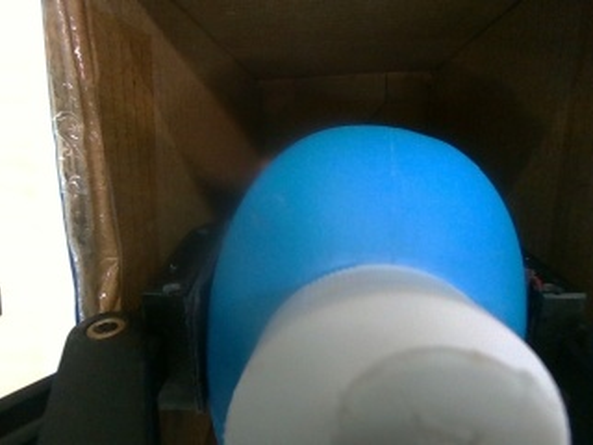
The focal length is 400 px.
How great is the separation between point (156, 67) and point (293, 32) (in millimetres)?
50

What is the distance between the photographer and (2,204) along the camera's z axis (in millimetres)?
267

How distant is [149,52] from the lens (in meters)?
0.087

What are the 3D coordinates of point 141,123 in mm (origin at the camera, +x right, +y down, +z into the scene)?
(-32, -21, 84)

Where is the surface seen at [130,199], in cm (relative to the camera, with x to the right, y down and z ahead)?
(-3.2, -0.5, 7.9)

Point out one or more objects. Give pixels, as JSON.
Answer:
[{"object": "blue-and-white bottle", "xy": [373, 279]}, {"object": "white cylindrical cap", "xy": [401, 371]}]

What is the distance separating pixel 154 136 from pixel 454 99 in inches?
5.23

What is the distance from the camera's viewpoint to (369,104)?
218mm

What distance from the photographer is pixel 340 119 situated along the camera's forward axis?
0.220 meters

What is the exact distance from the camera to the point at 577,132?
8.3 cm

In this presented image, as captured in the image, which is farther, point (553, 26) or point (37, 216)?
point (37, 216)

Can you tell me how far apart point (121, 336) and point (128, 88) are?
0.047m

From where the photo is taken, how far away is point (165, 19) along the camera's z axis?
0.096m

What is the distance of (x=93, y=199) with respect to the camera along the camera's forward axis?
0.224ft

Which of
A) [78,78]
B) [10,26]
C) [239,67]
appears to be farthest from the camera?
[10,26]

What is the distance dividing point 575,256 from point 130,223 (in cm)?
8.3

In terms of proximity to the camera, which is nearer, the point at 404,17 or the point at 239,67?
the point at 404,17

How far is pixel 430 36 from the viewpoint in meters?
0.138
